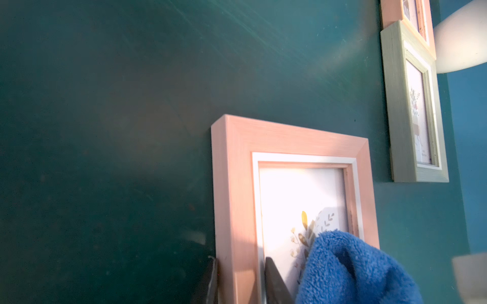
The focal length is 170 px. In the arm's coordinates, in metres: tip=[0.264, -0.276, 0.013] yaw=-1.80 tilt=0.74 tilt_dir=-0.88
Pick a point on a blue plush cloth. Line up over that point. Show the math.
Blue plush cloth: pixel (352, 273)
Going straight down, the gripper lands at: (241, 253)
Gap right in the picture ≈ 0.065 m
Gap up in the picture ≈ -0.015 m
Picture right, in the arm's axes = (cos(yaw), sin(yaw)) = (cos(-1.80), sin(-1.80)) = (-0.227, -0.974)
Picture up, in the arm's axes = (-sin(yaw), cos(yaw)) = (0.974, -0.227)
Move = gap right × picture right + gap up × picture up = 0.065 × (-0.227, -0.974) + (-0.015) × (0.974, -0.227) = (-0.029, -0.060) m
Target = tip + move = (0.264, -0.276) + (-0.029, -0.060) = (0.235, -0.336) m
Length of the move = √((-0.029)² + (-0.060)²) = 0.067 m
Lined up before moving (within 0.02 m)? 0.067 ≥ 0.02, so no
